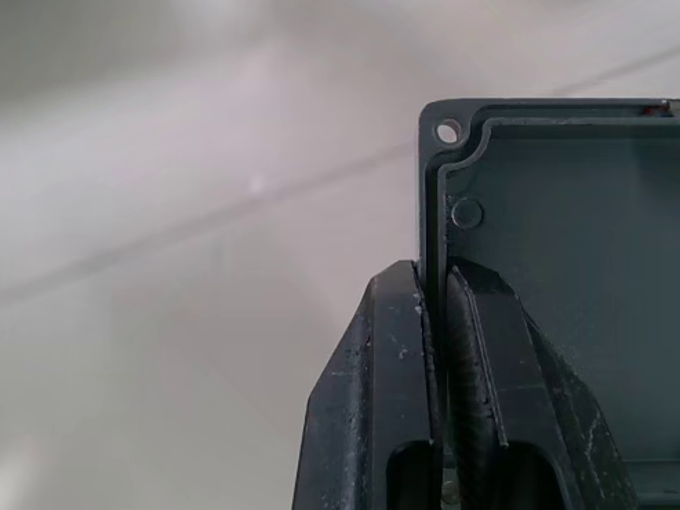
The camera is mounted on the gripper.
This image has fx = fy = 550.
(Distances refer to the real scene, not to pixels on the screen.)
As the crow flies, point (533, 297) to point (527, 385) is 1.6 inches.
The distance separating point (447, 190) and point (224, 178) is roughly 5.6 inches.
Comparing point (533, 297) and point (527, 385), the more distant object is point (533, 297).
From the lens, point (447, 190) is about 3.9 inches away.
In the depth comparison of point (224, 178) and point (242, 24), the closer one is point (224, 178).
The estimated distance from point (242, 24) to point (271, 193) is 4.1 inches.
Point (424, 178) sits 3.6 inches from the camera.
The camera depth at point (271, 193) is 8.8 inches.
